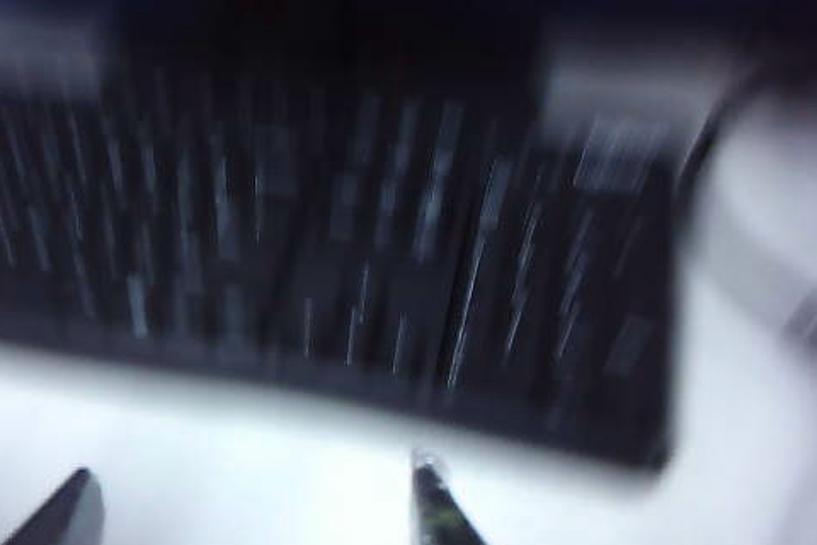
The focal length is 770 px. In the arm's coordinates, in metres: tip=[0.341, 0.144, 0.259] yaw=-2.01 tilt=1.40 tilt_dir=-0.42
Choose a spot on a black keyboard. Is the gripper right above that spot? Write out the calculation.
Black keyboard: pixel (382, 247)
Spot straight below the gripper: below the picture
Offset right in the picture: about 0.007 m
Offset up in the picture: about 0.172 m
Picture right, in the arm's axes = (cos(yaw), sin(yaw)) = (cos(-2.01), sin(-2.01)) = (-0.425, -0.905)
Picture up, in the arm's axes = (-sin(yaw), cos(yaw)) = (0.905, -0.425)
Move = offset right * picture right + offset up * picture up = 0.007 * (-0.425, -0.905) + 0.172 * (0.905, -0.425) = (0.153, -0.079) m
Goal = tip + move = (0.341, 0.144) + (0.153, -0.079) = (0.494, 0.065) m
Length of the move = sqrt(0.153^2 + (-0.079)^2) = 0.172 m
Lined up (within 0.02 m)? 0.172 >= 0.02, so no
